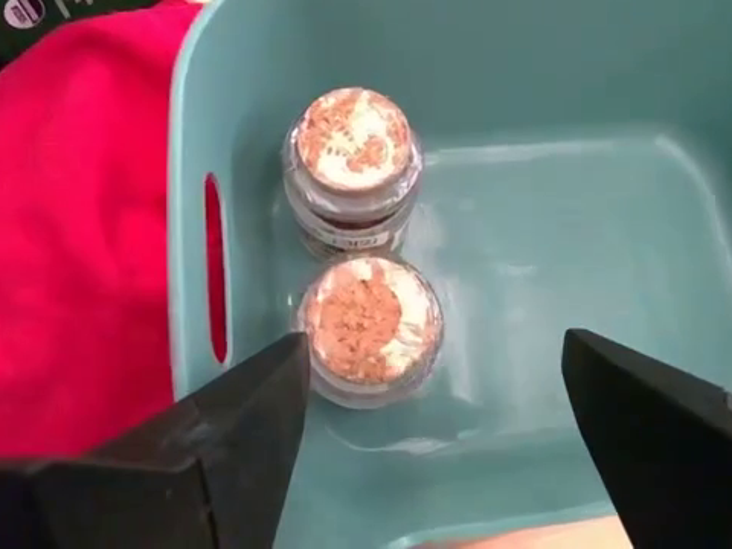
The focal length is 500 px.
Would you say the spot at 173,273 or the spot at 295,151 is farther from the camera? The spot at 295,151.
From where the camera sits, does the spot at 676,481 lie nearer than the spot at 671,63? Yes.
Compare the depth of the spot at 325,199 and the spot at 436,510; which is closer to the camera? The spot at 325,199.
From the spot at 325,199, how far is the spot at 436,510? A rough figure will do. 0.11 m.
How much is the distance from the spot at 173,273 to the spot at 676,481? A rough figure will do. 0.09 m.
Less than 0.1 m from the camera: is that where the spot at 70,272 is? No.
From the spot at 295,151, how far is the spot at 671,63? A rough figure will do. 0.14 m.
